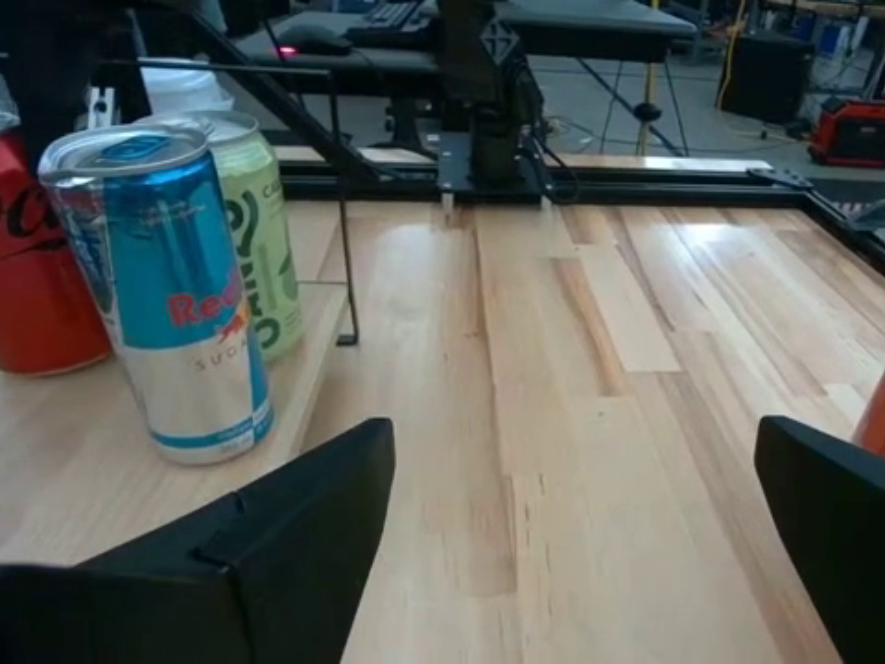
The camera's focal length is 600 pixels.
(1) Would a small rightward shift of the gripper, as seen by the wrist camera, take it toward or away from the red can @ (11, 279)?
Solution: away from
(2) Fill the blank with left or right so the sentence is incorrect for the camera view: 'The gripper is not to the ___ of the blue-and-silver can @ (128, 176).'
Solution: right
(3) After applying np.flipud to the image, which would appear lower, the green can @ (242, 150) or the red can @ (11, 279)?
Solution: the green can
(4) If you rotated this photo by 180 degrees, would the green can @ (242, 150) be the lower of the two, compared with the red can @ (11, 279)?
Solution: yes
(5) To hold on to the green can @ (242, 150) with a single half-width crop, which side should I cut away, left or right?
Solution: right
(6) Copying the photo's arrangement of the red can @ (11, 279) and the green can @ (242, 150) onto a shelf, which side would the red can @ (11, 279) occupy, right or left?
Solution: left
